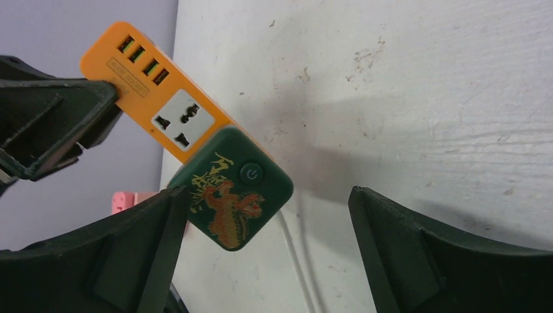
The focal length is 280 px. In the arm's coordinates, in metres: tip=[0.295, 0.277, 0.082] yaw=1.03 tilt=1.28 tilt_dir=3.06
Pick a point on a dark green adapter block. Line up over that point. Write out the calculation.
Dark green adapter block: at (239, 182)
Spot straight below the gripper: (292, 191)
Error right in the image ≈ -0.015 m
Error up in the image ≈ 0.004 m
Image right, in the arm's axes = (cos(yaw), sin(yaw)) = (cos(1.03), sin(1.03)) = (0.515, 0.857)
Image up, in the arm's axes = (-sin(yaw), cos(yaw)) = (-0.857, 0.515)
Move = error right × image right + error up × image up = -0.015 × (0.515, 0.857) + 0.004 × (-0.857, 0.515) = (-0.011, -0.011) m
Target = tip + move = (0.295, 0.277) + (-0.011, -0.011) = (0.284, 0.266) m
Distance to move = √((-0.011)² + (-0.011)²) = 0.016 m
Lined up to begin with (within 0.02 m)? 0.016 < 0.02, so yes
